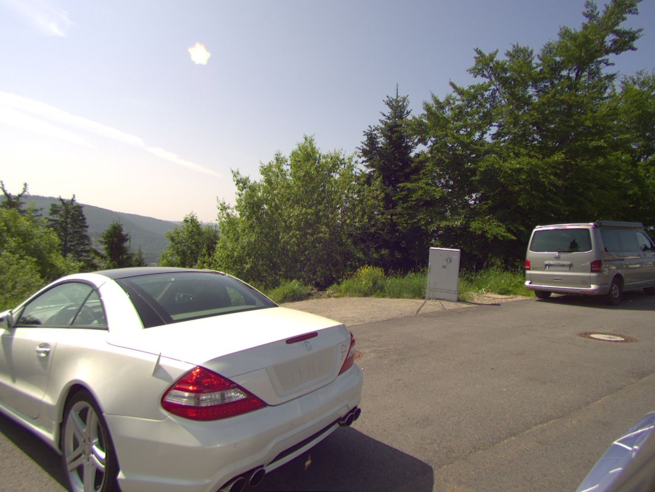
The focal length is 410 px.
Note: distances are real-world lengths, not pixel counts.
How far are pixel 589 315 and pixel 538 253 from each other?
2.65 m

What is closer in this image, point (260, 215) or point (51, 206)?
point (260, 215)

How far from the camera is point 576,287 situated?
1019 cm

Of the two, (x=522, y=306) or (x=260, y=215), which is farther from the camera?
(x=260, y=215)

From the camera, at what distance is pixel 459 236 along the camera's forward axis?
18958 millimetres

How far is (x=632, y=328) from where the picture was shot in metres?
7.45

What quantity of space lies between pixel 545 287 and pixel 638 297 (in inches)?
110

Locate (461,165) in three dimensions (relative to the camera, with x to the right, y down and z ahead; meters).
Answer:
(5.77, -3.34, 18.00)

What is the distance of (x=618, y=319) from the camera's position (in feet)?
27.0

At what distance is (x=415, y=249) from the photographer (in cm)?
1768

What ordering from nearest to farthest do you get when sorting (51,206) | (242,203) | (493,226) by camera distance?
1. (493,226)
2. (242,203)
3. (51,206)

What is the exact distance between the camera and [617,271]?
10.2m

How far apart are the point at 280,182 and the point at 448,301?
7.60 m

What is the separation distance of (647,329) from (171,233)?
26763mm

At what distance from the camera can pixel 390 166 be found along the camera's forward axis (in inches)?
714

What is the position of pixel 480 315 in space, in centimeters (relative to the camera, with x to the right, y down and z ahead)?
(319, 138, 876)

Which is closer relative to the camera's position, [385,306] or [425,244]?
[385,306]

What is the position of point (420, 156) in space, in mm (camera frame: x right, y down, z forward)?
(3590, -3346, 16029)

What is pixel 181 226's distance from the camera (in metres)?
28.8

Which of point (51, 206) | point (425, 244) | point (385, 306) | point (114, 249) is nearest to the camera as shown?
point (385, 306)

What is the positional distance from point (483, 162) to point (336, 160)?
598cm

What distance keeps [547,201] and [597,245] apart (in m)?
4.38

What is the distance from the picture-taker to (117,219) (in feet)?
105
